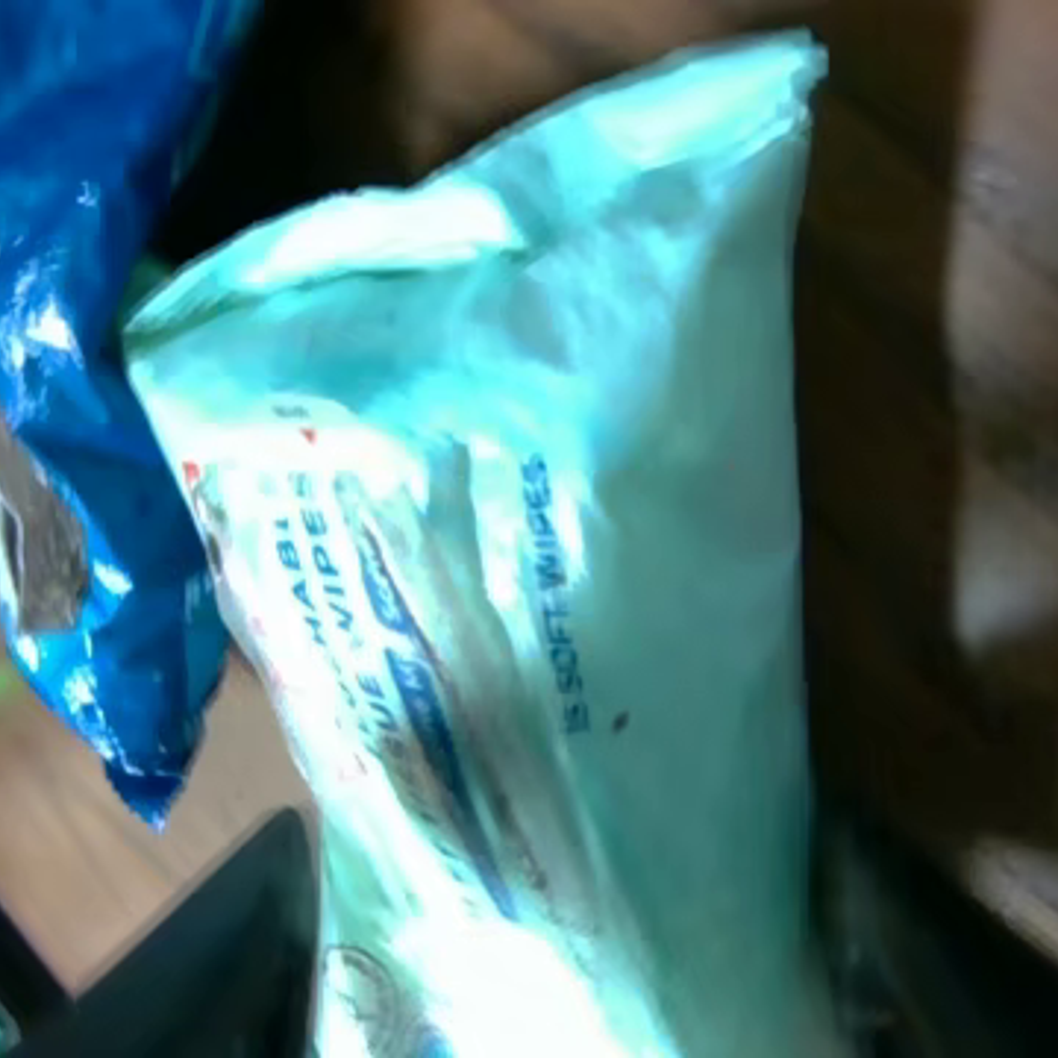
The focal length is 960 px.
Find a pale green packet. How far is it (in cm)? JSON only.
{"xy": [465, 386], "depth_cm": 6.8}
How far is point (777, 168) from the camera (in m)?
0.071
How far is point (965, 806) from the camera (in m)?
0.091
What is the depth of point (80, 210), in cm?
9.4
